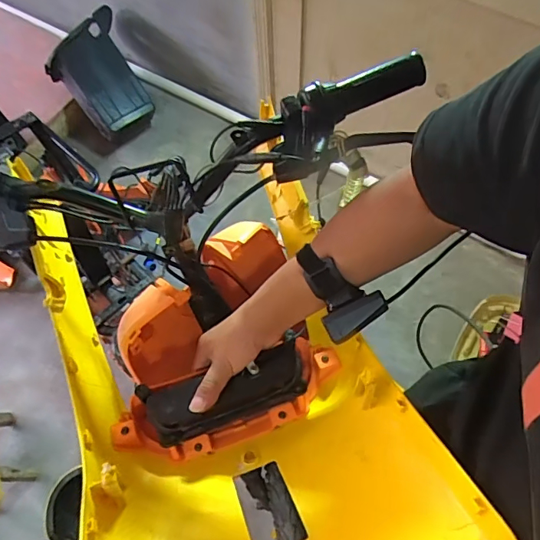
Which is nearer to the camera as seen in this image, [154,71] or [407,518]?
[407,518]

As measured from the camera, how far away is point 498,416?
36.1cm

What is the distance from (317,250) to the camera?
1.626 ft

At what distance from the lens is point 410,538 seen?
0.38 m

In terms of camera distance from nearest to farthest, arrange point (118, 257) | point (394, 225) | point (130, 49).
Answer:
point (394, 225)
point (118, 257)
point (130, 49)

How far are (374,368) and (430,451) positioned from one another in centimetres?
10.5

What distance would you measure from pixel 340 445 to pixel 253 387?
11.6cm

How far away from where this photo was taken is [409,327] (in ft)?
4.75

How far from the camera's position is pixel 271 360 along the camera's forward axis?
544mm

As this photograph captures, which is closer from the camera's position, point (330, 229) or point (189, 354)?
point (330, 229)

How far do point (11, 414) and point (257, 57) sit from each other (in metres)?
1.35

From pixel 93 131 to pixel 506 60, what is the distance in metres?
1.43

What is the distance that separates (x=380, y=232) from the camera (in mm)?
456

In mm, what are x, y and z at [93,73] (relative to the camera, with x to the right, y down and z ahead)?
(-607, -679, 1617)

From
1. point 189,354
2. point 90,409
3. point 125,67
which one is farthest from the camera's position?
point 125,67

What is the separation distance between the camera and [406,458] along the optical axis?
428 millimetres

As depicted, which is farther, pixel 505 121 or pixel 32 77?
pixel 32 77

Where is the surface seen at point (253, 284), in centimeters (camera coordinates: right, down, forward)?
(-2.6, 2.4, 74.1)

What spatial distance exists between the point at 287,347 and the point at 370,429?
130mm

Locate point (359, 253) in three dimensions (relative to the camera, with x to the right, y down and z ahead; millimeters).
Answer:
(90, -17, 473)

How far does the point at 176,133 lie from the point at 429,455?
5.502ft

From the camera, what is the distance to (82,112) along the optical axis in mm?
1770

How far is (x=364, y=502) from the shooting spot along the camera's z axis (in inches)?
16.82
